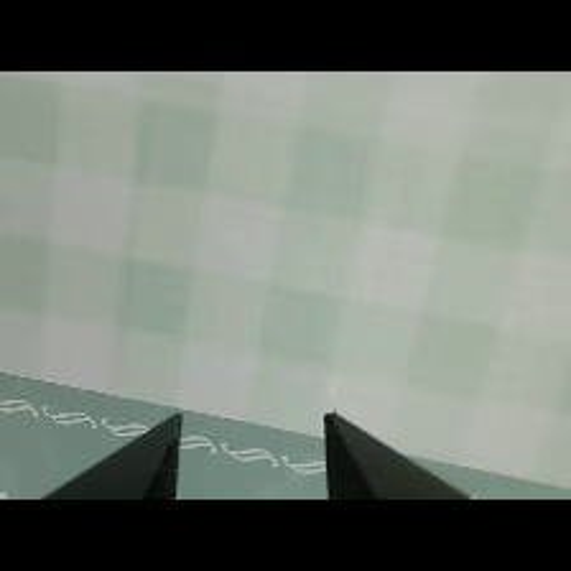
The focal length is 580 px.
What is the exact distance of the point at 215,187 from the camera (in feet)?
0.977

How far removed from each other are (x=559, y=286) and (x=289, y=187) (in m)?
0.143

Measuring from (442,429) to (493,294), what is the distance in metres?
0.078

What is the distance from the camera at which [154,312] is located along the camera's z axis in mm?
320

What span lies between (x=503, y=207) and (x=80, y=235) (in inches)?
8.51

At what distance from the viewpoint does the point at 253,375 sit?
322mm

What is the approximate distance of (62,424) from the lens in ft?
1.126

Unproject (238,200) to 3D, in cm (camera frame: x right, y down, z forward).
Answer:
(-0.5, -6.0, 29.8)

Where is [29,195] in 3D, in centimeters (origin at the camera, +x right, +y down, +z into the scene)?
(-11.6, -6.5, 31.0)

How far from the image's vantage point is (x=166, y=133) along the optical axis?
294mm

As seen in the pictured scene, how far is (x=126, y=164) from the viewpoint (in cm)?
30.0

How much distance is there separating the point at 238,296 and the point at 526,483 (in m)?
0.187

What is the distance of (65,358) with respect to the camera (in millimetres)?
333

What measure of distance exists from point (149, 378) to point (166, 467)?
0.163 m

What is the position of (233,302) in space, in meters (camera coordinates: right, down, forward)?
(-0.008, -0.008, 0.313)

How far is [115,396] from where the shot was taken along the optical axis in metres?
0.335

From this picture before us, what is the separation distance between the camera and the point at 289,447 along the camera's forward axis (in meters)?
0.329

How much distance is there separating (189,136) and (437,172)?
123 millimetres
